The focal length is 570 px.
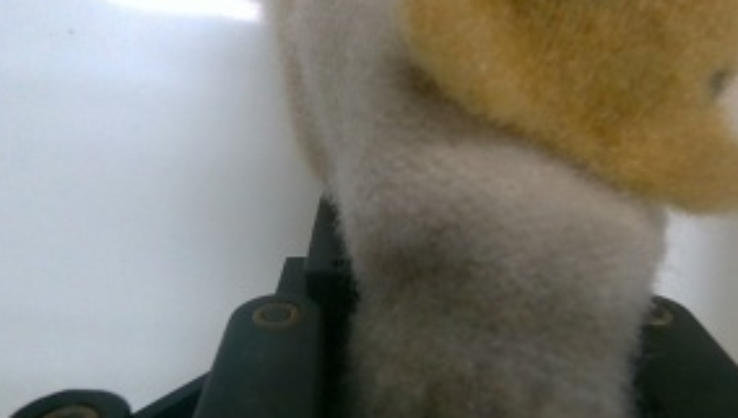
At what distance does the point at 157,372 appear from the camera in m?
0.12

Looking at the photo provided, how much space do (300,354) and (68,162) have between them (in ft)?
0.27

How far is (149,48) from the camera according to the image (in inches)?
5.06

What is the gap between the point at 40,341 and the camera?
0.397ft

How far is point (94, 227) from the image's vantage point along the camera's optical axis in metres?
0.12

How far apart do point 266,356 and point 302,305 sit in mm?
13

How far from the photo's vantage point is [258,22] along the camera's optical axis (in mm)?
133

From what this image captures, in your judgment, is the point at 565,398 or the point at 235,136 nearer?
the point at 565,398

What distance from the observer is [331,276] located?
8.7cm

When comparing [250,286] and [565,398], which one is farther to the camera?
[250,286]

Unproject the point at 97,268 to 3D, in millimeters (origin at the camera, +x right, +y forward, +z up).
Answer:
(-59, 124, -13)

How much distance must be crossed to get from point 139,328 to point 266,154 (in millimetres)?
48

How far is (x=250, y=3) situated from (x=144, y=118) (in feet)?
0.12

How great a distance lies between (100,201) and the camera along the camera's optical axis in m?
0.12

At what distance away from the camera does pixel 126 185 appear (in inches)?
4.96

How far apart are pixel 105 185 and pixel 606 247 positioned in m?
0.10

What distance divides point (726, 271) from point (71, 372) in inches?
6.59

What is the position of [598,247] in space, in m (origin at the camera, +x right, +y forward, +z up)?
(0.026, 0.062, -0.004)

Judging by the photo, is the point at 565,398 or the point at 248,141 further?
the point at 248,141

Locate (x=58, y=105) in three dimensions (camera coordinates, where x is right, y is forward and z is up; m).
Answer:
(-0.066, 0.124, 0.022)

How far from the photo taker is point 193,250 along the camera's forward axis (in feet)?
0.42
